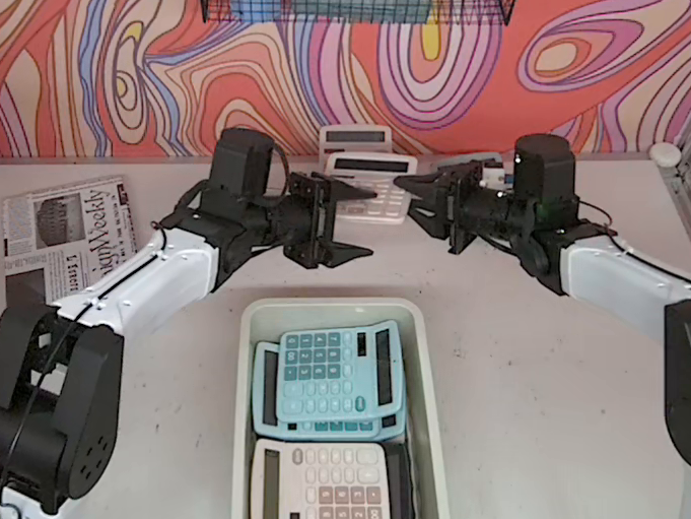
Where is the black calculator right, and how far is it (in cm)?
(400, 469), 81.3 cm
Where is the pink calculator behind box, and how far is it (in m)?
(299, 489), 0.798 m
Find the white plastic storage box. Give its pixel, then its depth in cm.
(339, 458), 82.0 cm
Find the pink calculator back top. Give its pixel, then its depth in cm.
(334, 139), 122.0 cm
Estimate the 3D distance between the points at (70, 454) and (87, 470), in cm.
2.9
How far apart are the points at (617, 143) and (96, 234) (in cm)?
86.2
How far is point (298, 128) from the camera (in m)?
1.22
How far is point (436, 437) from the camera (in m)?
0.78
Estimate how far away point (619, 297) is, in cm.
66.1
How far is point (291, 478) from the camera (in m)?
0.81
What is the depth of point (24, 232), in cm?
108.4
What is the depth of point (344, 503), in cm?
79.1
